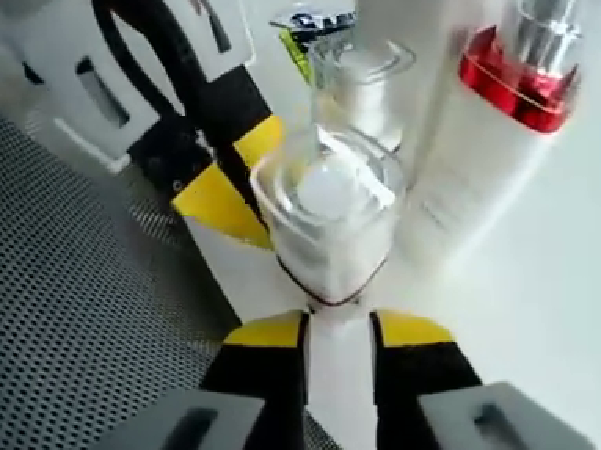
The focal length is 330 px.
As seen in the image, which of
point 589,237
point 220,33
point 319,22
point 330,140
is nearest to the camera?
point 330,140

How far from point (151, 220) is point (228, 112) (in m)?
0.143

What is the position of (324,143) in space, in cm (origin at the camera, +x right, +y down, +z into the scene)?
(0.5, -1.9, 7.4)

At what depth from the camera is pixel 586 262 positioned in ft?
0.520

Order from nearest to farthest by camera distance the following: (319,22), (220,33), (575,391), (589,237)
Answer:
1. (220,33)
2. (575,391)
3. (589,237)
4. (319,22)

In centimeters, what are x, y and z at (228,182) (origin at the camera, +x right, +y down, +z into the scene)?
(-2.5, -1.4, 11.0)

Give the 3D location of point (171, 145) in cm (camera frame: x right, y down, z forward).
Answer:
(-4.2, -2.4, 9.8)

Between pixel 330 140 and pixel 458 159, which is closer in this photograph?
pixel 330 140

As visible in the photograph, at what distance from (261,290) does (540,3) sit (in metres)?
0.177

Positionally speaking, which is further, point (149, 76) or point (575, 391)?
point (575, 391)

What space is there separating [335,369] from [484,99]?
139 mm

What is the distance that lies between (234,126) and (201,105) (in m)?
0.014

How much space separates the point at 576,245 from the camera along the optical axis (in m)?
0.165

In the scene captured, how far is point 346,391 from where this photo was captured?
15.1 centimetres

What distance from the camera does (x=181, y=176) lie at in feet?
0.334

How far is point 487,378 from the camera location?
0.142 metres

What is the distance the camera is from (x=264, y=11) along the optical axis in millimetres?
331

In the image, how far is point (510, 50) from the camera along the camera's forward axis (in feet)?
0.224

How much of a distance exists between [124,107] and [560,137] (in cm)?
30.0

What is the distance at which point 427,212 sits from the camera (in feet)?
0.456

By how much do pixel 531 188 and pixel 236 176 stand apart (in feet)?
0.647

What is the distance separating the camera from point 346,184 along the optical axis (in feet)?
0.232
